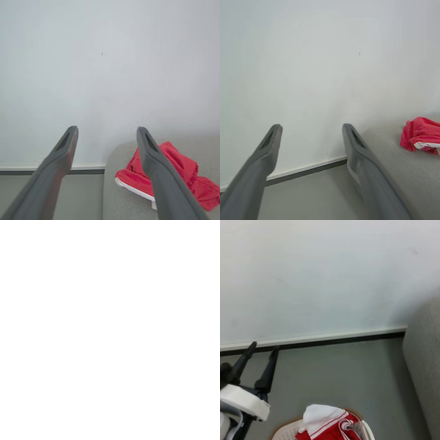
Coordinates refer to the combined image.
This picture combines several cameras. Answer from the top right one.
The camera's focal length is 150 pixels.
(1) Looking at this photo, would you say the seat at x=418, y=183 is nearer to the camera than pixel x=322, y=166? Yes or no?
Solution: Yes.
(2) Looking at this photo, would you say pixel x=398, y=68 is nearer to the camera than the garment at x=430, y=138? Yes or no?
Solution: No.
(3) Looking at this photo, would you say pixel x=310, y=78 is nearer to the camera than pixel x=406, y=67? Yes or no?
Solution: Yes.
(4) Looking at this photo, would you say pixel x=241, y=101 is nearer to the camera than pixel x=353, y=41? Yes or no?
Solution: Yes.
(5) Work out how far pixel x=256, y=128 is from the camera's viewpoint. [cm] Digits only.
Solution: 48.8
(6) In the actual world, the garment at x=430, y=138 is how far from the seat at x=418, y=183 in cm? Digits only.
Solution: 13.8
